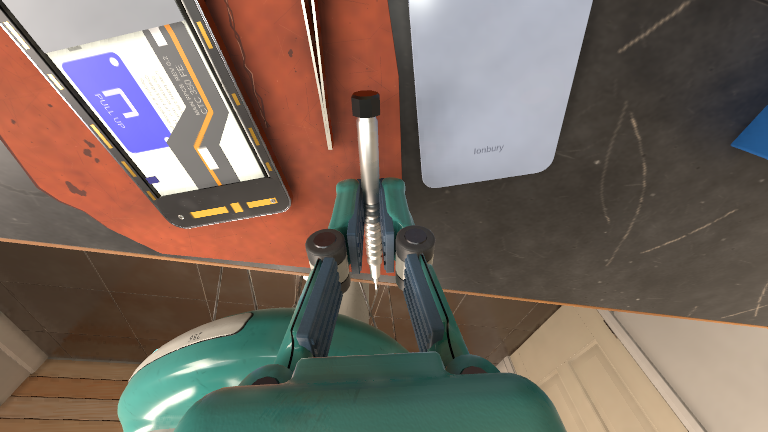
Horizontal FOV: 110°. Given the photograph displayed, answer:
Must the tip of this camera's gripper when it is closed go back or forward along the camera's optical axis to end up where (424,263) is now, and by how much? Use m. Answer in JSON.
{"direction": "back", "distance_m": 0.043}

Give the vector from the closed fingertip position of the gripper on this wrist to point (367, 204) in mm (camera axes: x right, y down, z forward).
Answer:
(-2, -5, 3)

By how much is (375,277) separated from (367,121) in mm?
101

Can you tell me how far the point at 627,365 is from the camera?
119.5 centimetres

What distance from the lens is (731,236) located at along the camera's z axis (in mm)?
208

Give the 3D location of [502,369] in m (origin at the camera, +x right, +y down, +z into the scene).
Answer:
(0.858, 1.112, 1.962)

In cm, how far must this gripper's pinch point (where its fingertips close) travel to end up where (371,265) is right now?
4.4

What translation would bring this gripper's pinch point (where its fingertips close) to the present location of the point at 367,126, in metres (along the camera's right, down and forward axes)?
(-0.001, -0.036, -0.022)

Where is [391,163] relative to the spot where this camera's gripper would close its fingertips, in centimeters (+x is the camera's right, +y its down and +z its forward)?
(1.1, -2.9, 2.0)

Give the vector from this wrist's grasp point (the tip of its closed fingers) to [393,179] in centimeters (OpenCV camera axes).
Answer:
(1.1, -1.7, 0.0)

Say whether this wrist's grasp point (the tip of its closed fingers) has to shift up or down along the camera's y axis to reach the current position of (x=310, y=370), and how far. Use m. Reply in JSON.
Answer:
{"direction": "down", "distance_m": 0.034}

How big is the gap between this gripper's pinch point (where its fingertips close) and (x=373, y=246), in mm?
28

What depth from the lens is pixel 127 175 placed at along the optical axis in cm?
15.5

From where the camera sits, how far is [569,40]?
0.401 ft

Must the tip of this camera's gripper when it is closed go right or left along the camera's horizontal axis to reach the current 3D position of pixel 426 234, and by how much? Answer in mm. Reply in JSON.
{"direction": "right", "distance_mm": 22}

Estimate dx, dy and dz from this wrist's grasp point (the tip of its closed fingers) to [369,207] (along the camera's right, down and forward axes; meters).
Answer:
(-0.001, -0.003, 0.003)

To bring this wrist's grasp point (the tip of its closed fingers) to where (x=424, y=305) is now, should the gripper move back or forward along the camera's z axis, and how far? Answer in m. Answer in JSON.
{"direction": "back", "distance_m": 0.056}

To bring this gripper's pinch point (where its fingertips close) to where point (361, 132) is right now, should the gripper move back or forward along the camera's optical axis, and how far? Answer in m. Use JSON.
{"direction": "back", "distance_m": 0.020}
